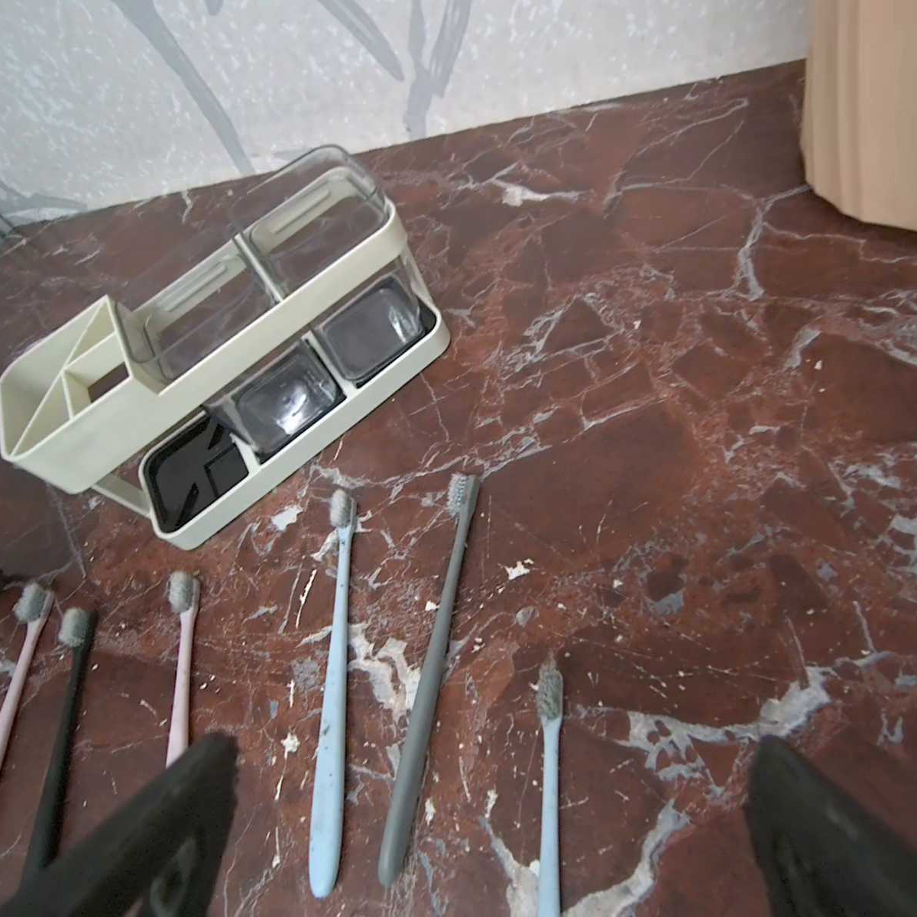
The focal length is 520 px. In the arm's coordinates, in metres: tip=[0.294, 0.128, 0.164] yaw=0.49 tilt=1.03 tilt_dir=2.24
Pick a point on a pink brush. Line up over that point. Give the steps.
Pink brush: pixel (32, 606)
Where the gripper would land: (588, 779)
Offset right in the image ≈ -0.354 m
Offset up in the image ≈ 0.090 m
Image right, in the arm's axes = (cos(yaw), sin(yaw)) = (cos(0.49), sin(0.49)) = (0.882, 0.471)
Image up, in the arm's axes = (-sin(yaw), cos(yaw)) = (-0.471, 0.882)
Move = offset right × image right + offset up × image up = -0.354 × (0.882, 0.471) + 0.090 × (-0.471, 0.882) = (-0.355, -0.087) m
Goal = tip + move = (0.294, 0.128) + (-0.355, -0.087) = (-0.061, 0.041) m
Distance to move = √((-0.355)² + (-0.087)²) = 0.366 m
Lined up already (within 0.02 m)? 0.366 ≥ 0.02, so no
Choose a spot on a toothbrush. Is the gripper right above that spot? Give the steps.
Toothbrush: pixel (465, 485)
Where the gripper would land: (588, 779)
Offset right in the image ≈ -0.057 m
Offset up in the image ≈ 0.137 m
Image right, in the arm's axes = (cos(yaw), sin(yaw)) = (cos(0.49), sin(0.49)) = (0.882, 0.471)
Image up, in the arm's axes = (-sin(yaw), cos(yaw)) = (-0.471, 0.882)
Move = offset right × image right + offset up × image up = -0.057 × (0.882, 0.471) + 0.137 × (-0.471, 0.882) = (-0.115, 0.094) m
Goal = tip + move = (0.294, 0.128) + (-0.115, 0.094) = (0.179, 0.222) m
Distance to move = √((-0.115)² + 0.094²) = 0.149 m
Lined up (within 0.02 m)? 0.149 ≥ 0.02, so no
